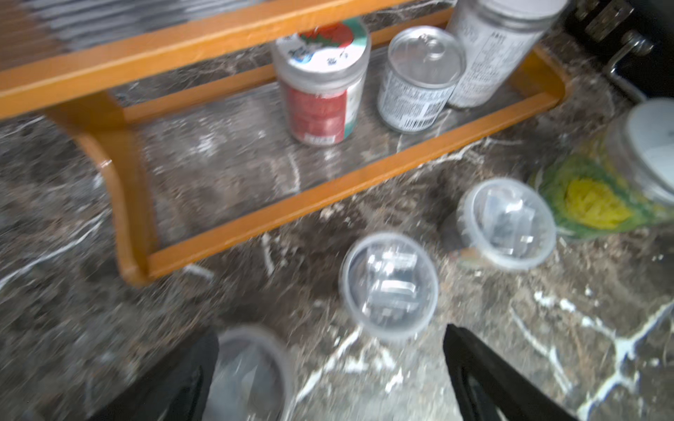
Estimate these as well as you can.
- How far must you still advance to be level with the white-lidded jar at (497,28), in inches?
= 7.1
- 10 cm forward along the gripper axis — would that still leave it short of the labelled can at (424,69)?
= yep
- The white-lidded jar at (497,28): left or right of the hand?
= right
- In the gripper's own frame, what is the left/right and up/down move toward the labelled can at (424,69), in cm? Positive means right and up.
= [+8.8, +9.4]
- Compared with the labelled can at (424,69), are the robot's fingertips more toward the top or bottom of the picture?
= bottom
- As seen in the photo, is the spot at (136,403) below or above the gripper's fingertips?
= below
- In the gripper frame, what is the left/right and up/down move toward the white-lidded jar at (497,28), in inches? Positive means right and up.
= [+5.6, +4.8]
